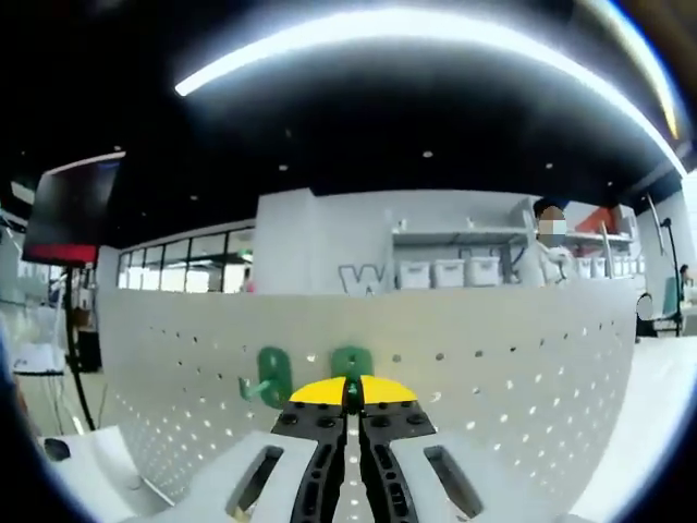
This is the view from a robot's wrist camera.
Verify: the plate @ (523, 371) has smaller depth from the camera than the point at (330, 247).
Yes
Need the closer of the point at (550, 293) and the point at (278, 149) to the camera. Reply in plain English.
Between the point at (550, 293) and the point at (278, 149), the one that comes first in depth is the point at (550, 293).
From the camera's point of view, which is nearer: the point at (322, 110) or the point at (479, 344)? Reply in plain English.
Of the point at (322, 110) and the point at (479, 344), the camera is closer to the point at (479, 344).
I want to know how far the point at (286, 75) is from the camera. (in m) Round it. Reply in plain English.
The point at (286, 75) appears at a camera distance of 1.4 m.
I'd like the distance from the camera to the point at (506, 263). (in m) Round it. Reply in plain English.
The camera depth at the point at (506, 263) is 2.4 m.
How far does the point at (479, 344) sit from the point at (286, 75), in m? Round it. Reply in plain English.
The distance separating the point at (286, 75) and the point at (479, 344) is roughly 2.2 m.
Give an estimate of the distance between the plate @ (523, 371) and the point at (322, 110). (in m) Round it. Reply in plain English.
In the real scene, the plate @ (523, 371) and the point at (322, 110) are separated by 2.4 m, point to point.
